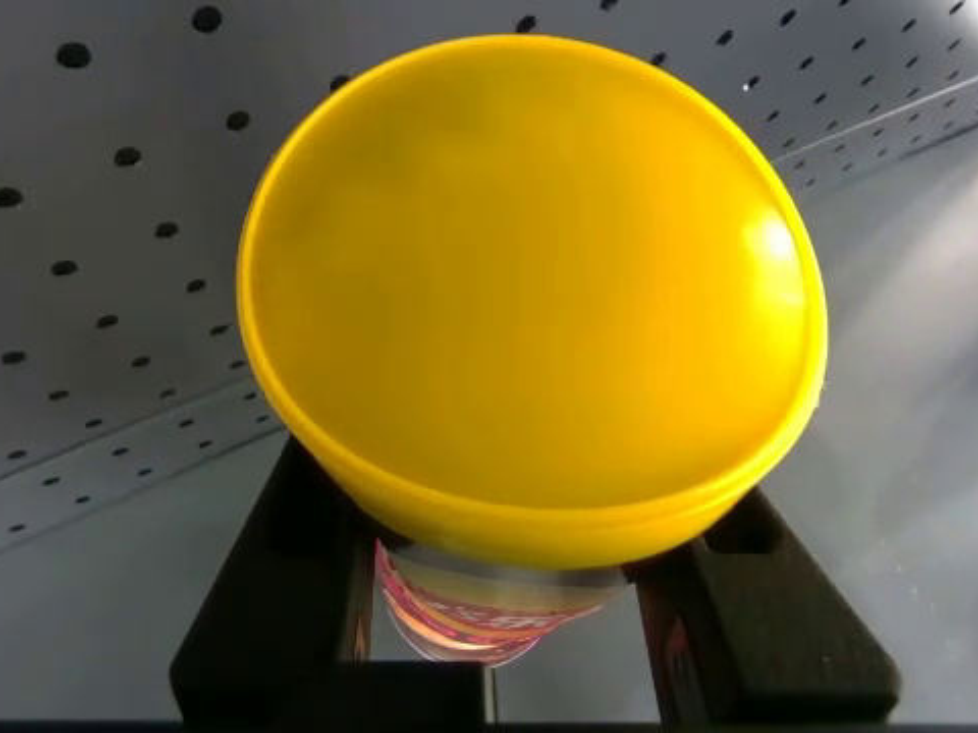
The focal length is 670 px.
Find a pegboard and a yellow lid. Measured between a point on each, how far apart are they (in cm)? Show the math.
Pegboard: pixel (39, 139), depth ≈ 15.1 cm
Yellow lid: pixel (532, 296), depth ≈ 7.3 cm
Gap across the image ≈ 11.1 cm
Depth gap = 15.1 − 7.3 = 7.8 cm
Straight-line distance = √(gap across the image² + depth gap²) = √(11.1² + 7.8²) = 13.6 cm
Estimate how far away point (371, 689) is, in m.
0.061
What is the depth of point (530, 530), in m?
0.064
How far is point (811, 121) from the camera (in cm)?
30.5
